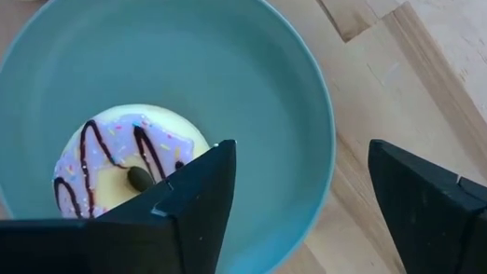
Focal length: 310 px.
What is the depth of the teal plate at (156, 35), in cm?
16.5
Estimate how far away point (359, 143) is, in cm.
18.2
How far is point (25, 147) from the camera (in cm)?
17.4
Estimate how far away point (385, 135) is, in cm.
18.1
